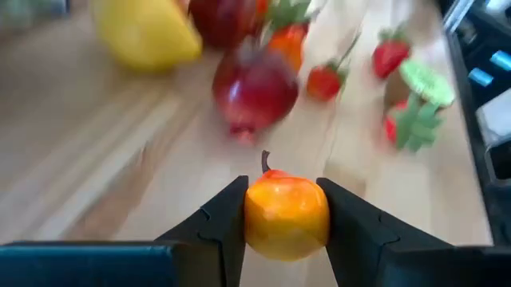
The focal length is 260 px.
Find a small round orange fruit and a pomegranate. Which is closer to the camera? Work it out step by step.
Small round orange fruit: pixel (286, 204), depth ~ 8.2 cm
Pomegranate: pixel (254, 82), depth ~ 13.7 cm
Compare the depths: 8.2 < 13.7
Answer: small round orange fruit
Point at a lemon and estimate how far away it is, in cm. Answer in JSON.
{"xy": [149, 36], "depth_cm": 14.0}
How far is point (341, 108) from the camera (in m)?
0.210
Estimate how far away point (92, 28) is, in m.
0.161
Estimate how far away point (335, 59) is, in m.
0.246
